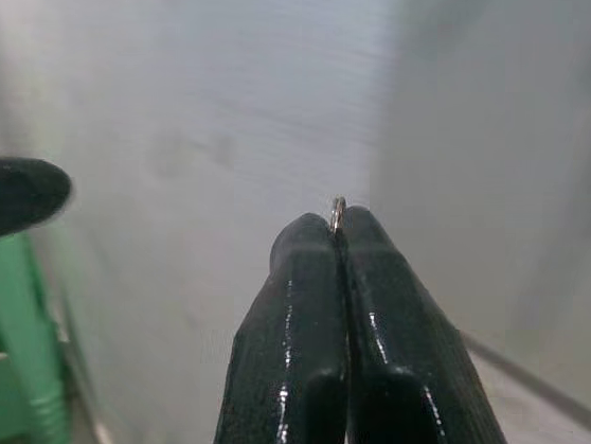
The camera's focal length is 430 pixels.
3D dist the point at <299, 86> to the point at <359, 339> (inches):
5.5
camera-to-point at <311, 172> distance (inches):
7.4
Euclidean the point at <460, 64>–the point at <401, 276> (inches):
3.1
